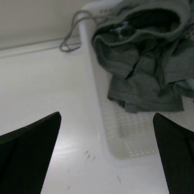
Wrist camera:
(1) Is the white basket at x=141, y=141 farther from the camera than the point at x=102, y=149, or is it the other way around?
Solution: the white basket at x=141, y=141
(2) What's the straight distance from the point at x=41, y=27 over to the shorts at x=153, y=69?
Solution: 30.3 cm
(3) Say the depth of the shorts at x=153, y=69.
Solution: 39.0 cm
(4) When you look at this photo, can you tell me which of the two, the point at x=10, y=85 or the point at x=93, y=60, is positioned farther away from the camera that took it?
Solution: the point at x=10, y=85
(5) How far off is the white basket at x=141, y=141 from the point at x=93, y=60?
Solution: 23.0 cm
